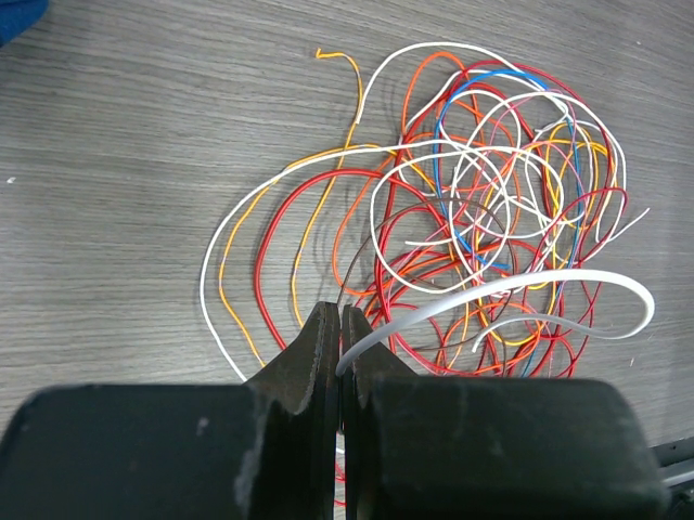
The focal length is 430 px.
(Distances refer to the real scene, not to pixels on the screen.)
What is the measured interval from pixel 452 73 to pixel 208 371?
0.771ft

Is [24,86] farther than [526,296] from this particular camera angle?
No

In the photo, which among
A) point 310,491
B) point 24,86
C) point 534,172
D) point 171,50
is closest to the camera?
point 310,491

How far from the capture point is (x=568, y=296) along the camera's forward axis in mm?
346

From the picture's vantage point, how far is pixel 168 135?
0.21 m

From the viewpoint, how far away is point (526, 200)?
309 mm

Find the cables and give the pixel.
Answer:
[477, 207]

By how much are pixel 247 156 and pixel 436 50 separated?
13.8 cm

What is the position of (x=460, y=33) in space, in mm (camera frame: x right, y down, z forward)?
(72, -147, 271)

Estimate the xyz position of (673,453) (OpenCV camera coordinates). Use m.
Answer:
(0.357, 0.209, 0.461)

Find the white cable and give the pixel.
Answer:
(542, 277)

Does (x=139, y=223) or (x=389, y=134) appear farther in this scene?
(x=389, y=134)

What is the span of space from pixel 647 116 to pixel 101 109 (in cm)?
40.7

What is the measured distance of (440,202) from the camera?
0.26 metres

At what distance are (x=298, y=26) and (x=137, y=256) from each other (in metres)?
0.15

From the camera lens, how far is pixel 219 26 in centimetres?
21.3

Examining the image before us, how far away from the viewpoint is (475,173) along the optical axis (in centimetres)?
28.7

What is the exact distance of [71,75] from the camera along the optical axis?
191 mm

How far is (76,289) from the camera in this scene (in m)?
0.20
